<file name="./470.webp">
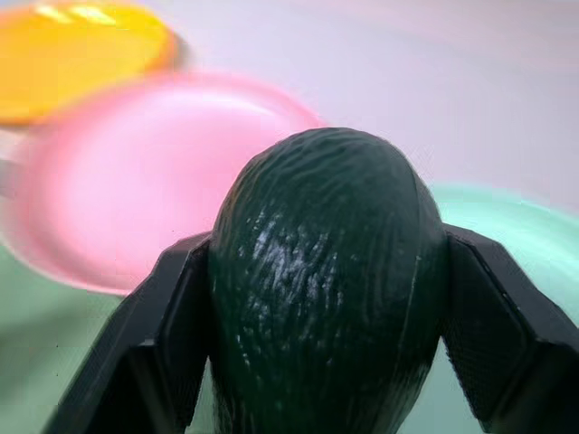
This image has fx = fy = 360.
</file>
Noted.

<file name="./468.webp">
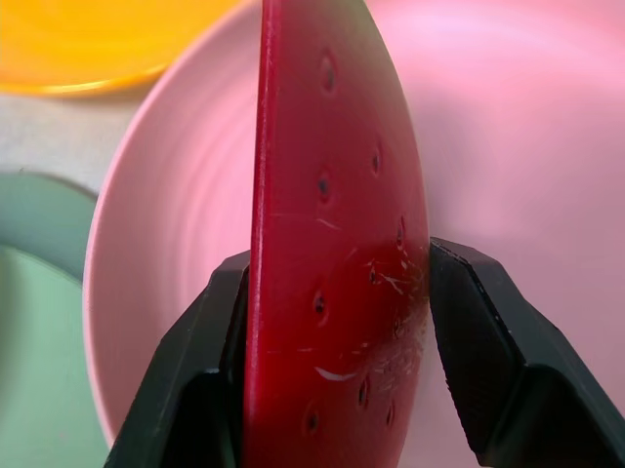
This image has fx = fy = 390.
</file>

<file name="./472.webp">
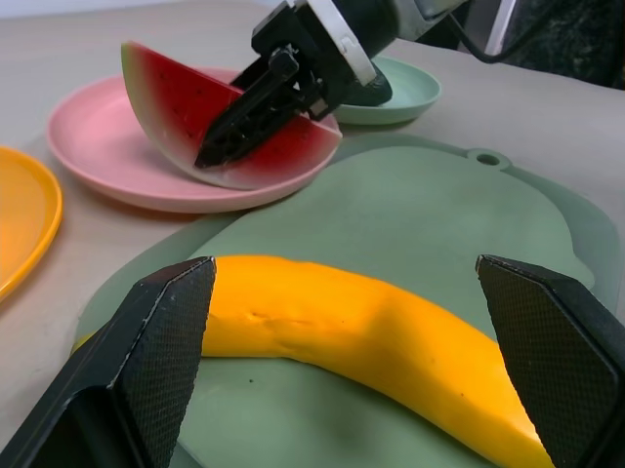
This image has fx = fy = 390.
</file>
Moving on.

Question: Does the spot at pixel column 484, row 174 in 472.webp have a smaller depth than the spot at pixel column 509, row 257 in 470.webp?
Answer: nope

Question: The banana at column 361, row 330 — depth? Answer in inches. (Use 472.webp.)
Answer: 5.6 inches

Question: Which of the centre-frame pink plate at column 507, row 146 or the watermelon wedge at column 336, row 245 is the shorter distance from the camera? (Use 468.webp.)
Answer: the watermelon wedge

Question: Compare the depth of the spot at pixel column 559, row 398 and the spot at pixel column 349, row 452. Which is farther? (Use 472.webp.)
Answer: the spot at pixel column 349, row 452

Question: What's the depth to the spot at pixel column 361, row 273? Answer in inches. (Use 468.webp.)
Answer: 2.7 inches

